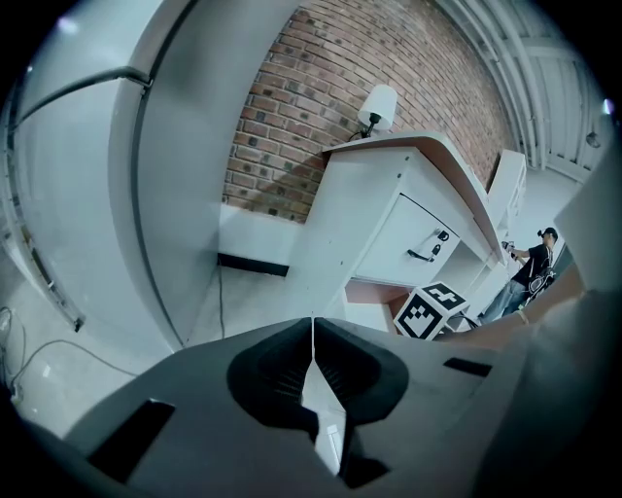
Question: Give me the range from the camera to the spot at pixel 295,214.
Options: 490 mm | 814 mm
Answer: 814 mm

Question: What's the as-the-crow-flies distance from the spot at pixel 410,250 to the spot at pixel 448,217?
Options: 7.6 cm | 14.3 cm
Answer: 14.3 cm

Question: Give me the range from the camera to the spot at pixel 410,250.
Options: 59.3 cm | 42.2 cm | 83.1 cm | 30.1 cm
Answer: 30.1 cm

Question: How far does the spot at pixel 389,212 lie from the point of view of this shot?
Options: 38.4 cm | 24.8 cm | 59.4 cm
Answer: 24.8 cm

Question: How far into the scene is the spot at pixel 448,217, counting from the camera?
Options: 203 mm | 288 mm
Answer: 288 mm

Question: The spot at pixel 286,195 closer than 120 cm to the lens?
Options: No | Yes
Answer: Yes

